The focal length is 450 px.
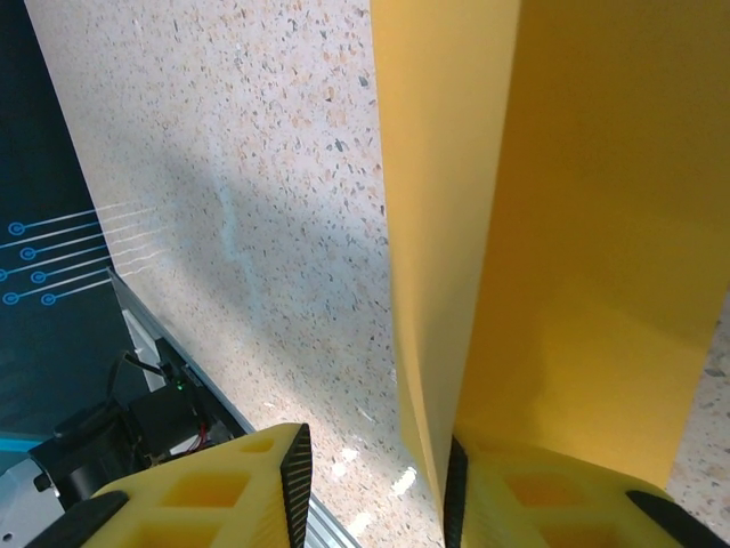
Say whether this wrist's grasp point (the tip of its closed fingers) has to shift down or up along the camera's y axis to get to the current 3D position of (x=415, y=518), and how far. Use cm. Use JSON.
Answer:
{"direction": "down", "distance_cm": 8.4}

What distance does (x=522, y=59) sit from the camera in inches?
3.77

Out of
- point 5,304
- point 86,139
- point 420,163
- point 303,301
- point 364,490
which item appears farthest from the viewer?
point 5,304

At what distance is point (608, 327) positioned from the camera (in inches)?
4.14

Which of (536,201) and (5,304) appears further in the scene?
(5,304)

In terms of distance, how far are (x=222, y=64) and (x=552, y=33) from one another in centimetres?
16.4

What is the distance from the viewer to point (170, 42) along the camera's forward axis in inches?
9.43

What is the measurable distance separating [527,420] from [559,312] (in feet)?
0.131

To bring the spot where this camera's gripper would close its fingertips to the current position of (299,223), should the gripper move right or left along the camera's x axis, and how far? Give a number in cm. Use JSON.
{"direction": "left", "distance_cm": 3.2}

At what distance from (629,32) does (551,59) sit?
14 mm

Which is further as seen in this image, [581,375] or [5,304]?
[5,304]

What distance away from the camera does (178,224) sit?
0.338 metres

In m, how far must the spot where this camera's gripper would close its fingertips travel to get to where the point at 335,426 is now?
0.168

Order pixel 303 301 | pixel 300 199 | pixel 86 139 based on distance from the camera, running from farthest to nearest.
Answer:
1. pixel 86 139
2. pixel 303 301
3. pixel 300 199

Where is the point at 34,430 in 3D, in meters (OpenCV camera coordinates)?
(-0.518, 0.238, 0.689)

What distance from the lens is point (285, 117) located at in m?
0.183

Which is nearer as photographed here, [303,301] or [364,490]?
[303,301]

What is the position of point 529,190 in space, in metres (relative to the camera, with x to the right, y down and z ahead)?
(0.038, -0.021, 0.105)

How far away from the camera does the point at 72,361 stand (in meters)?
0.690

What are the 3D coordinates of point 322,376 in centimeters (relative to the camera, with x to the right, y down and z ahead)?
(-2.4, 5.3, 24.2)

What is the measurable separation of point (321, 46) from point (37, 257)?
0.636 metres

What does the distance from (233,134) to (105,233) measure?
1.546ft

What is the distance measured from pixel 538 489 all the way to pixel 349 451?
19.4 centimetres

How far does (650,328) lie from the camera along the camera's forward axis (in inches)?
3.92

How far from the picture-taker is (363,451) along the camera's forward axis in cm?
23.7

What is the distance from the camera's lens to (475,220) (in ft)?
0.395

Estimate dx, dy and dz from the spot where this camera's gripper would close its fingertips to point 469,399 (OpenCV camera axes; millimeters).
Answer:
(32, 5, 53)
